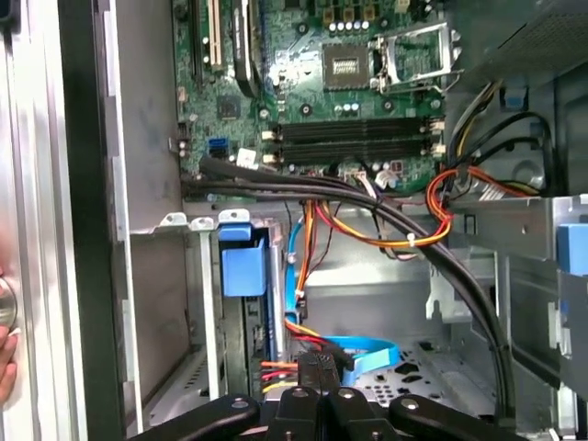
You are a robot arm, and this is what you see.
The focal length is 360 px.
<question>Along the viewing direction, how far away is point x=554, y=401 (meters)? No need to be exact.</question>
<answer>Roughly 0.20 meters.</answer>
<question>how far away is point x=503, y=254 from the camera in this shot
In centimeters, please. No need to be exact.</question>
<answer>It's 24 centimeters away.</answer>
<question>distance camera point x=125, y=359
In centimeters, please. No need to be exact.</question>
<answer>19 centimeters, roughly.</answer>
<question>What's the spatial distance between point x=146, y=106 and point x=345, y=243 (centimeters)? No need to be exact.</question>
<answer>roughly 21 centimeters</answer>
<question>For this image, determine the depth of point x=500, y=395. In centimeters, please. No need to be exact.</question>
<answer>Maybe 22 centimeters.</answer>
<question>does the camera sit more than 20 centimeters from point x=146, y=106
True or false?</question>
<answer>true</answer>
